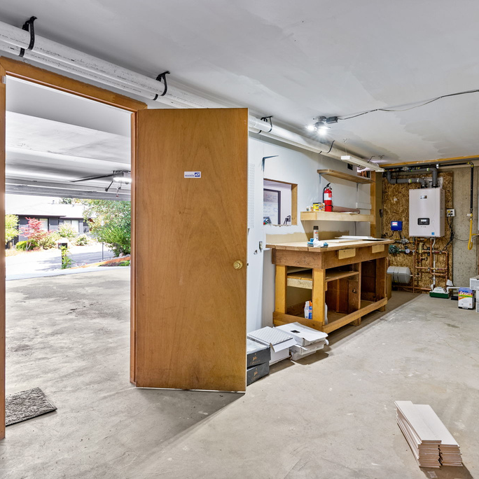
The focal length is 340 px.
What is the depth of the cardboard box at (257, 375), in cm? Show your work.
Opposite edges: (246, 377), (269, 365)
Physical size ≈ 22.3 cm
Apparent size = √((269 - 246)² + (377 - 365)²) = 26 px
Distance from the camera = focal length × physical size / apparent size = 340 × 22.3 / 26 = 291.6 cm
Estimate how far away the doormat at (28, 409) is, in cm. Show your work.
Opposite edges: (5, 424), (56, 408)
Physical size ≈ 38.6 cm
Apparent size = √((56 - 5)² + (424 - 408)²) = 53 px
Distance from the camera = focal length × physical size / apparent size = 340 × 38.6 / 53 = 247.6 cm
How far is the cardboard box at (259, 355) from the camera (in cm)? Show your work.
Opposite edges: (247, 338), (247, 368)
Physical size ≈ 26.6 cm
Apparent size = 368 - 338 = 30 px
Distance from the camera = focal length × physical size / apparent size = 340 × 26.6 / 30 = 301.5 cm
